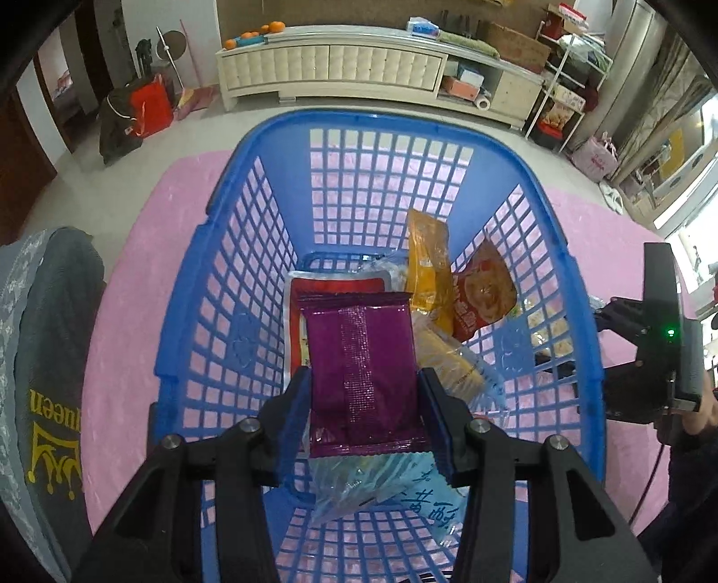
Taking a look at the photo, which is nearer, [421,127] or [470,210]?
[421,127]

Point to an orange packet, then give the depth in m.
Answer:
[426, 265], 0.174 m

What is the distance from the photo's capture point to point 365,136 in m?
0.157

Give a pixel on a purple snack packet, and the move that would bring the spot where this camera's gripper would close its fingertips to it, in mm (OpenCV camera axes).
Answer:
[359,354], offset (-2, -13, -20)

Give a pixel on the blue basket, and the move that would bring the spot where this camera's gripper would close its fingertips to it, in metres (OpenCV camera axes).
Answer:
[579, 314], offset (0.100, -0.029, -0.032)

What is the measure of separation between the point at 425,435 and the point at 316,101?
1.500 metres

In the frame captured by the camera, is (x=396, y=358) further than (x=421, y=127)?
No

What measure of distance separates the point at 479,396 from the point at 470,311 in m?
0.071

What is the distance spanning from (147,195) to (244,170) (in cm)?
116.4

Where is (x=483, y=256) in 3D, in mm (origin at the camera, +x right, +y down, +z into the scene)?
(83, -32, 177)

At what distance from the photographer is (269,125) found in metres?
0.129

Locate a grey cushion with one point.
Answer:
(41,359)

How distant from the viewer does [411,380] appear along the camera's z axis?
0.359 ft

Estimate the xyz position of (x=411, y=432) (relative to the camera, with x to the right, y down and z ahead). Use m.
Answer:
(0.020, 0.054, 0.105)

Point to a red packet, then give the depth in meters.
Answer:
(483, 296), 0.175 meters

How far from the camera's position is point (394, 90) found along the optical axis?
1.065 meters

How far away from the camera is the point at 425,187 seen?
0.185 meters

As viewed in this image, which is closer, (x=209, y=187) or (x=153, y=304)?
(x=153, y=304)

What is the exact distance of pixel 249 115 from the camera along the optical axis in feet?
3.456

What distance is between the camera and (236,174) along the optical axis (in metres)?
0.111

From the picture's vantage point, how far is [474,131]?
0.474 feet

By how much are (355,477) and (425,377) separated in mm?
64
